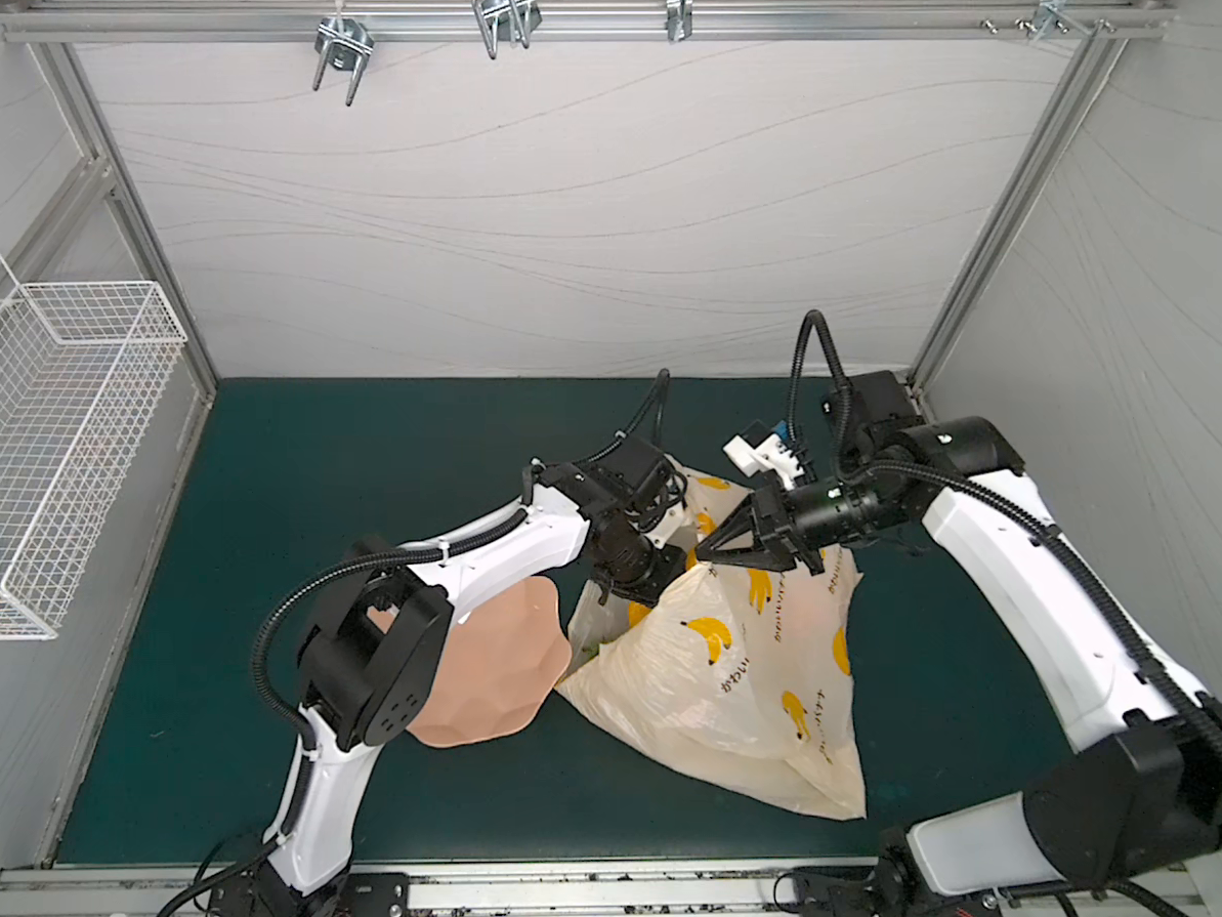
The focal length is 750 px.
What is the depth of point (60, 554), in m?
0.609
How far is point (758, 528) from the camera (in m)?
0.646
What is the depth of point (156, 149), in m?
0.966
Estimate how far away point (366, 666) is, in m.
0.531
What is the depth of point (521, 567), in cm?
61.6
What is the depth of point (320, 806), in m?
0.585
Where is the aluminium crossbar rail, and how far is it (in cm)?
(16, 19), 79.3 cm
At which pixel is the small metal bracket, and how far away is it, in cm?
(679, 16), 80.2 cm
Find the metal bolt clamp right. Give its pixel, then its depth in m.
(1052, 12), 0.787 m
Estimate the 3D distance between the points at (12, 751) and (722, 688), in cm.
74.7
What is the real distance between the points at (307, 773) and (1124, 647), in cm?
55.5
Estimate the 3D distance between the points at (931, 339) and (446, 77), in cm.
85.7
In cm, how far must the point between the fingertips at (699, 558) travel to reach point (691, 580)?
2.4
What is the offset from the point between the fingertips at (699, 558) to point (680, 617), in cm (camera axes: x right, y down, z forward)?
-1.8, 5.6, -0.2
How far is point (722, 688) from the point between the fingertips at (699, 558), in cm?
12.4
